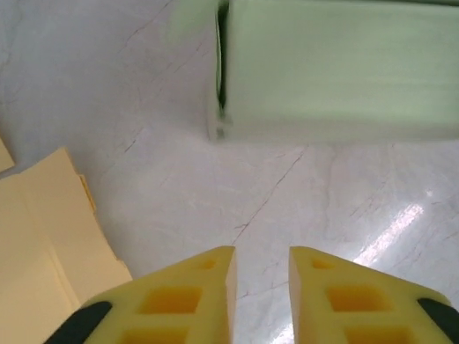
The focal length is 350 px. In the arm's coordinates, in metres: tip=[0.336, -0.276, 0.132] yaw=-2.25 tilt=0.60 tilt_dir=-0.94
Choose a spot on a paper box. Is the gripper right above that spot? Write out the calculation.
Paper box: at (371, 67)
Going straight down, the gripper lands at: (228, 218)
Error right in the image ≈ 0.036 m
Error up in the image ≈ 0.057 m
Image right, in the arm's axes = (cos(yaw), sin(yaw)) = (cos(-2.25), sin(-2.25)) = (-0.628, -0.778)
Image up, in the arm's axes = (-sin(yaw), cos(yaw)) = (0.778, -0.628)
Move = error right · image right + error up · image up = 0.036 · (-0.628, -0.778) + 0.057 · (0.778, -0.628) = (0.022, -0.064) m
Goal = tip + move = (0.336, -0.276) + (0.022, -0.064) = (0.358, -0.340) m
Distance to move = √(0.022² + (-0.064)²) = 0.068 m
Lined up (within 0.02 m)? 0.068 ≥ 0.02, so no
